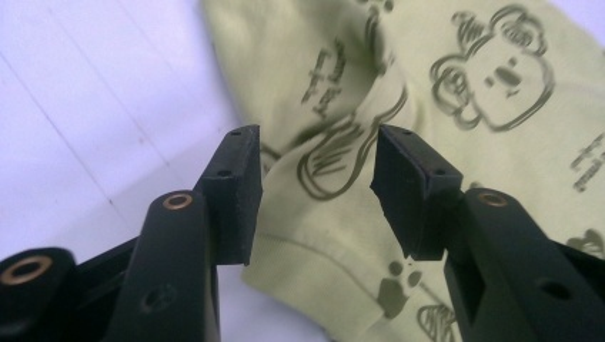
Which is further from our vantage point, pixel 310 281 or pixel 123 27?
pixel 123 27

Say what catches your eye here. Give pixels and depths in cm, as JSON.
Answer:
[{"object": "green onesie cloth", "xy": [471, 143], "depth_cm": 17.1}]

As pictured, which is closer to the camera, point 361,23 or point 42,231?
point 42,231

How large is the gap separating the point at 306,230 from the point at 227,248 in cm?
5.0

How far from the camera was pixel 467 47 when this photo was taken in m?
0.185

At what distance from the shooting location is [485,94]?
0.588 feet

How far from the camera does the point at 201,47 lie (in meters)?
0.166

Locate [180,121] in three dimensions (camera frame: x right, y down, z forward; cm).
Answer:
(-6.2, -2.5, 15.6)

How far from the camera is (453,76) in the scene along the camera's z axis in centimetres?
17.9

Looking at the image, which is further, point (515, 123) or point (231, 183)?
point (515, 123)

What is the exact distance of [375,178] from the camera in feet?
0.382

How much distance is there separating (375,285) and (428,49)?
13.7 cm

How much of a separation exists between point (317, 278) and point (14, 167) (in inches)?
5.72

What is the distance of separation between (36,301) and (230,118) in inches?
4.68

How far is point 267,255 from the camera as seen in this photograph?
0.423ft

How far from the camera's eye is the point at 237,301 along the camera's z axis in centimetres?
14.1

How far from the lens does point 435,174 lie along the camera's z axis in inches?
3.15

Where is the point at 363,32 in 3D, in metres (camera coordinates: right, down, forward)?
(0.033, -0.077, 0.170)
